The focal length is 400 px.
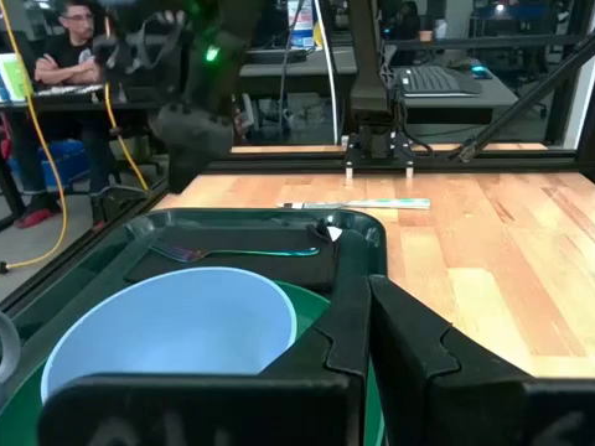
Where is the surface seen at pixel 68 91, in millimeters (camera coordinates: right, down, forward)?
(-1064, -616, 1940)

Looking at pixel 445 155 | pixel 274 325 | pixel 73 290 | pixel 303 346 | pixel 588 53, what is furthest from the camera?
pixel 445 155

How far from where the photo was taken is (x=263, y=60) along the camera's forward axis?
3.616 feet

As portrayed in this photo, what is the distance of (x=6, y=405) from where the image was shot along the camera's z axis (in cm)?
28.0

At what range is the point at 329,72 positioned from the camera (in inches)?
39.44

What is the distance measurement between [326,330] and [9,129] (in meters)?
3.08

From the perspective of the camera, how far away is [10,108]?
197.6 cm

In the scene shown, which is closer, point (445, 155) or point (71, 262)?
point (71, 262)

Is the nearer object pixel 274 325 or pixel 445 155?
pixel 274 325

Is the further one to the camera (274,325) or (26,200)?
(26,200)

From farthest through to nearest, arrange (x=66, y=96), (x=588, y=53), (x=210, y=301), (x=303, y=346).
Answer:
1. (x=66, y=96)
2. (x=588, y=53)
3. (x=210, y=301)
4. (x=303, y=346)

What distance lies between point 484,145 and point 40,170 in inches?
110.51

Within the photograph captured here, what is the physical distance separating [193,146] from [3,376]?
8.96 inches

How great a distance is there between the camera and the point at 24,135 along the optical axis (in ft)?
8.29

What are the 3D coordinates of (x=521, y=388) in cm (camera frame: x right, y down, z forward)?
(2.0, 1.5, 3.4)

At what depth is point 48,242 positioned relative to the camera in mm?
2340

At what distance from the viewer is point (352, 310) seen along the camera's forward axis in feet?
0.27

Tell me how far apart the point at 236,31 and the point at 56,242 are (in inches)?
94.76

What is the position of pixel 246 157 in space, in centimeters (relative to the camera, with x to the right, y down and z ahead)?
(-10.2, -13.0, 81.4)

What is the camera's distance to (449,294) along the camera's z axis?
1.358ft

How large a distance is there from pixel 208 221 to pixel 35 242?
2.23 metres

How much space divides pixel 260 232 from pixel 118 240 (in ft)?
0.60

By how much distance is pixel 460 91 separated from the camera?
1.00 metres
